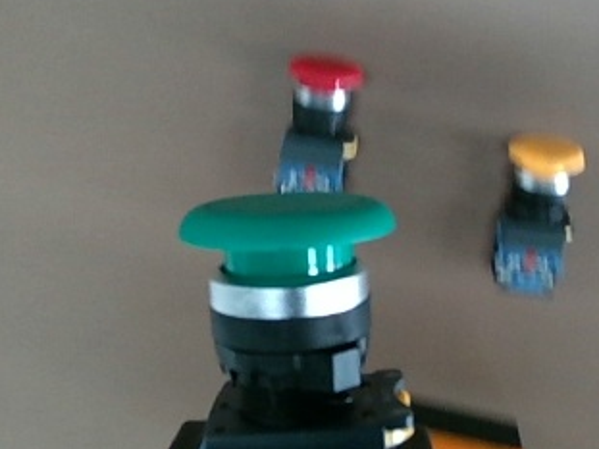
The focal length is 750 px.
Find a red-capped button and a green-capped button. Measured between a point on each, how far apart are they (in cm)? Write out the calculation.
Red-capped button: at (326, 74), depth: about 37.4 cm
Green-capped button: at (274, 237), depth: about 13.2 cm
Difference across the image: about 6.9 cm
Depth difference = 37.4 - 13.2 = 24.2 cm
Distance = sqrt(difference across the image^2 + depth difference^2) = sqrt(6.9^2 + 24.2^2) = 25.2 cm
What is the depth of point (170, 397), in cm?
47.7
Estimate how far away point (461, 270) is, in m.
0.431
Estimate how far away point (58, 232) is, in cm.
44.2
